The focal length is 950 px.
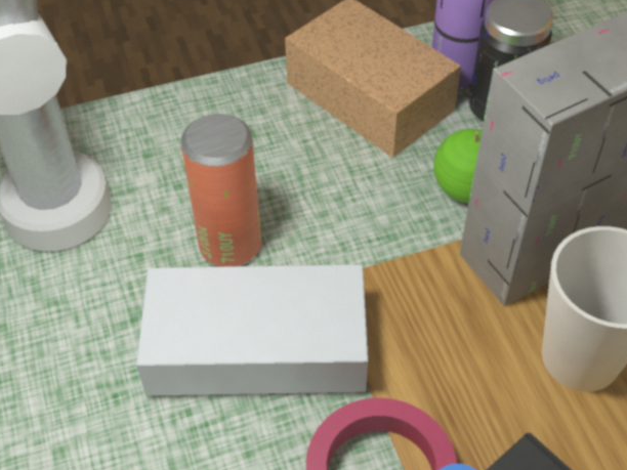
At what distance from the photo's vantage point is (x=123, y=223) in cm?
82.5

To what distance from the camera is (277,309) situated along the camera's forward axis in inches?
27.95

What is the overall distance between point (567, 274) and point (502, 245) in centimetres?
5.4

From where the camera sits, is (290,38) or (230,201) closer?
(230,201)

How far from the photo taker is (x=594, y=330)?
635 mm

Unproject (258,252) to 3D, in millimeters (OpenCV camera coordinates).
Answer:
(-46, 15, 804)

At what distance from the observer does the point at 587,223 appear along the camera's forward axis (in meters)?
0.736

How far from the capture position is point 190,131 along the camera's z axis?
2.316 ft

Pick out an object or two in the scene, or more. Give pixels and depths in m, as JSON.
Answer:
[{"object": "box", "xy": [253, 330], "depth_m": 0.699}, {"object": "cup", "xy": [607, 292], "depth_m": 0.715}]

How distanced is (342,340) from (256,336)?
6.3cm

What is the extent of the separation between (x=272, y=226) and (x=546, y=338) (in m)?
0.253

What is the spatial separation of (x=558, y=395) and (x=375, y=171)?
0.263m

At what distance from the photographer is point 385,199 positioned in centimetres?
83.9

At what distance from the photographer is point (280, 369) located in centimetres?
68.9

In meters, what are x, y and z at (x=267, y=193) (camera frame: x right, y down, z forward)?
(-0.040, -0.037, 0.845)

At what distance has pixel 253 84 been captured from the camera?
3.054 feet
